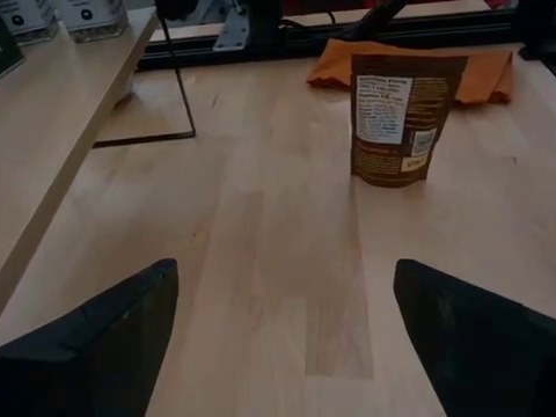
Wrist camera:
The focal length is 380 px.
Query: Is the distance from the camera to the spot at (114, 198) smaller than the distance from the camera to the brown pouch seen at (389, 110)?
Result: nope
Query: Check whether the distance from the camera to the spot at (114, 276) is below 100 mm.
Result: nope
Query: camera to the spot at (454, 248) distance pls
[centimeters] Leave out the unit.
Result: 30.4
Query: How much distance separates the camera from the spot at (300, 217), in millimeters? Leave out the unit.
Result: 342
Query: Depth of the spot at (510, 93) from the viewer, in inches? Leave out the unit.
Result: 17.4
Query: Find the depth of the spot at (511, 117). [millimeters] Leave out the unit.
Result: 418
